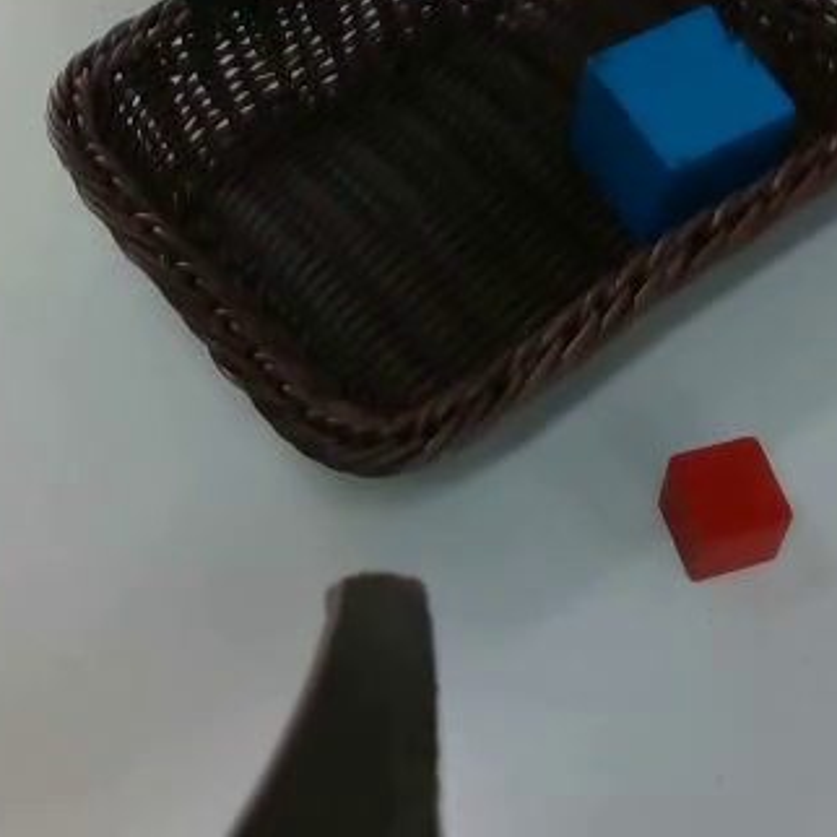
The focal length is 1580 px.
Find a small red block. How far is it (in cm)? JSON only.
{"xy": [726, 510], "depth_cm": 46.8}
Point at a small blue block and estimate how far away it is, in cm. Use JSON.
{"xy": [687, 120], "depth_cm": 50.5}
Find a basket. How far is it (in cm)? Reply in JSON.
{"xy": [344, 185], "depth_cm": 56.7}
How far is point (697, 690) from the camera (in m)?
0.467
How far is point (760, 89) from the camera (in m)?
0.511
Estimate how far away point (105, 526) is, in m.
0.505
